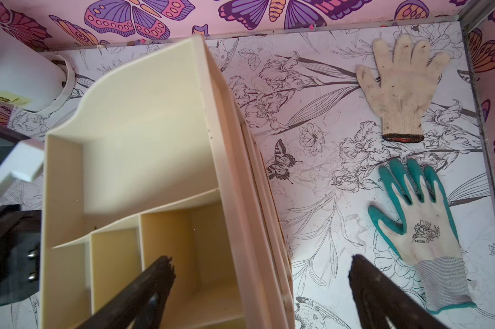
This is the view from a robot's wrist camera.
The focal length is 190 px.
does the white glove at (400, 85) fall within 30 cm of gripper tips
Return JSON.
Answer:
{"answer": false}
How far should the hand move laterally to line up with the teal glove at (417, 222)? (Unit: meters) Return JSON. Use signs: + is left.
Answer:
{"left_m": -0.259}
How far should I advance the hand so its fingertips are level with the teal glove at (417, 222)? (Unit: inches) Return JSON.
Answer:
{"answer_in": 6.8}
